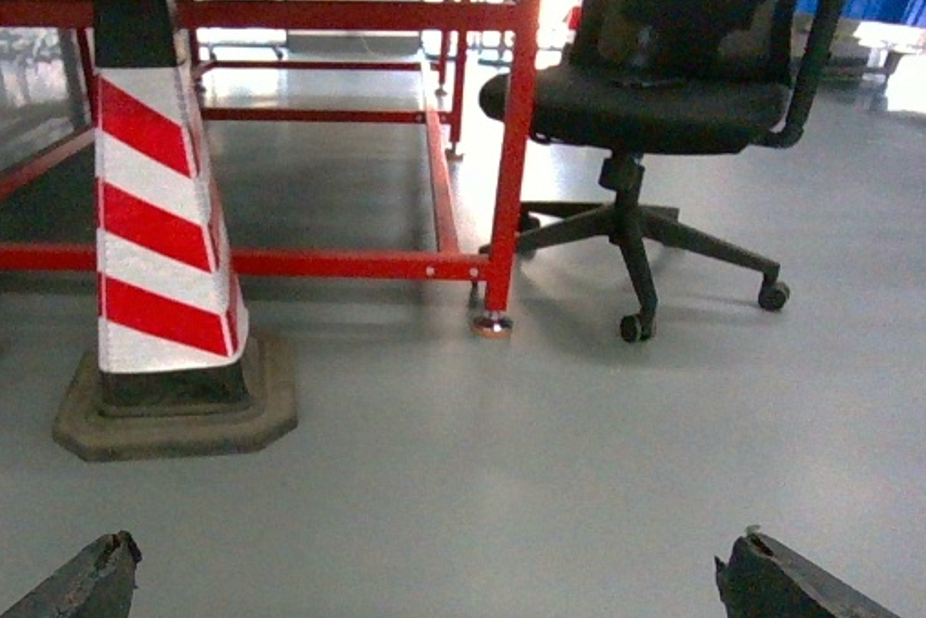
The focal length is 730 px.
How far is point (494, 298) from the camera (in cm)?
138.6
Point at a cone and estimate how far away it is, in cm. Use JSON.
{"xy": [177, 381], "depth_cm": 110.4}
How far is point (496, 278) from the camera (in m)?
1.360
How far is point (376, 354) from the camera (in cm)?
134.8
